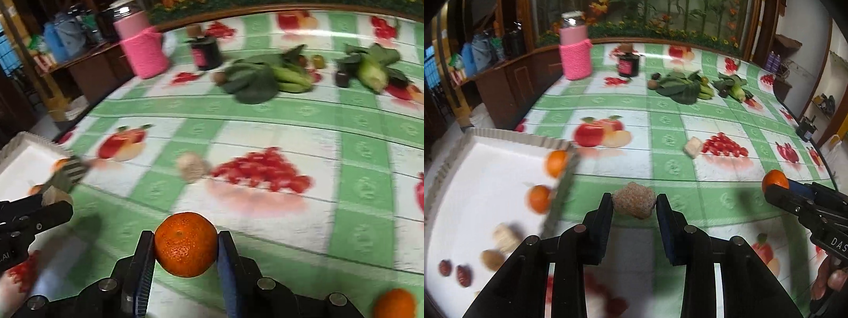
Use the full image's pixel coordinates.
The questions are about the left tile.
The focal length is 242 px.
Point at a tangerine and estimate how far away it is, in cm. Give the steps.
Position in the image: (186, 244)
Edges: (184, 278), (186, 211)
Size in the image = √((186 − 184)² + (278 − 211)²) = 67 px
Actual size ≈ 3.2 cm
Depth = focal length × actual size ÷ size in the image = 242 × 3.2 ÷ 67 = 11.6 cm
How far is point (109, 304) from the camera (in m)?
0.071
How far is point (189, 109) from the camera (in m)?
0.336
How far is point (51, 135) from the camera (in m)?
2.559
